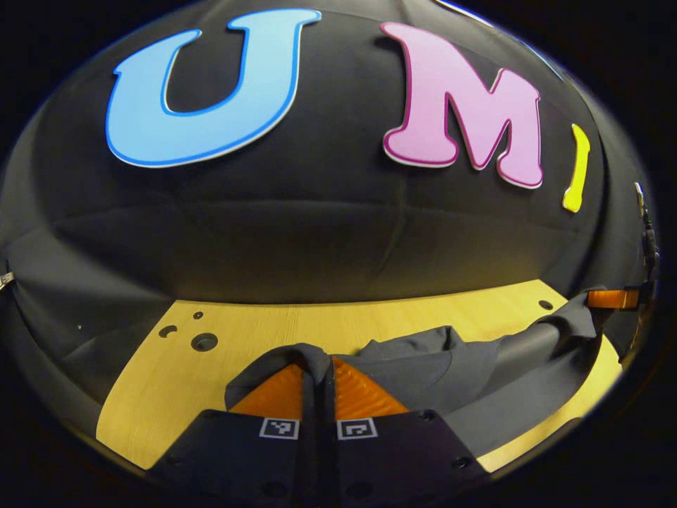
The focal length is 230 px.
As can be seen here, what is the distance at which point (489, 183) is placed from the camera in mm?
303

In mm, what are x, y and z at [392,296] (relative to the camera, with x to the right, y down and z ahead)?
(120, 106, 481)

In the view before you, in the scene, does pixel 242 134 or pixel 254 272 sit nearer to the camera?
pixel 242 134

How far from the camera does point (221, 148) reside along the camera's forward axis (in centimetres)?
22.9

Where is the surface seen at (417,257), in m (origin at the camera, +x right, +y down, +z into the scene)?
(0.147, 0.008, 0.399)

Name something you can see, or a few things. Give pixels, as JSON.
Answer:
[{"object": "grey garment", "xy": [434, 363]}]

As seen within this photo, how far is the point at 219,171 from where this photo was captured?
0.253 metres

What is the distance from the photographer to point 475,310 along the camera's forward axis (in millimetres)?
443

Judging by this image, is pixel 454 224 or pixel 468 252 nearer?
pixel 454 224

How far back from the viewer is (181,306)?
1.389 feet

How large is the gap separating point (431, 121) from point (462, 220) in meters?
0.193

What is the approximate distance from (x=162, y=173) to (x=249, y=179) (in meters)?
0.140

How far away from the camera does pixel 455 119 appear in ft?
0.786

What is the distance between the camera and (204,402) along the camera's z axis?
21.4 centimetres

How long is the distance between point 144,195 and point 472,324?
67.0 cm

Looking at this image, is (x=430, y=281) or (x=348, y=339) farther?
(x=430, y=281)

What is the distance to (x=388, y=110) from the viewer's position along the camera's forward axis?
23.4cm

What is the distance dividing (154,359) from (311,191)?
43.1 cm
